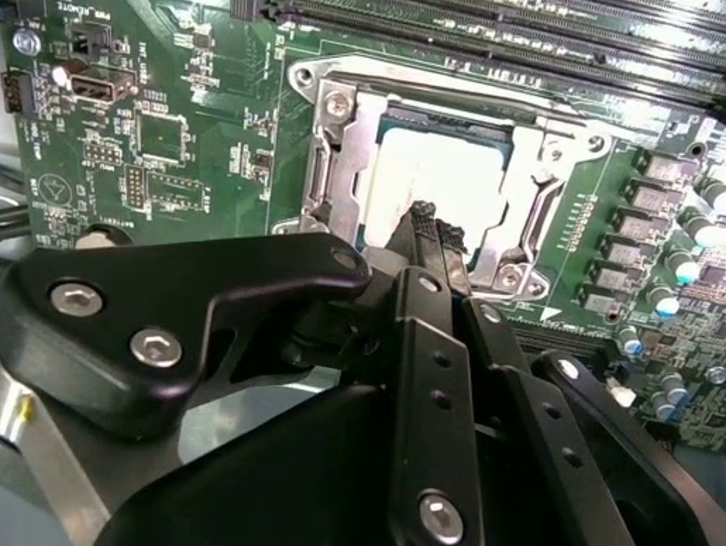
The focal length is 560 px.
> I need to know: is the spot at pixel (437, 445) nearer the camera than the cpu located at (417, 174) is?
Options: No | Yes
Yes
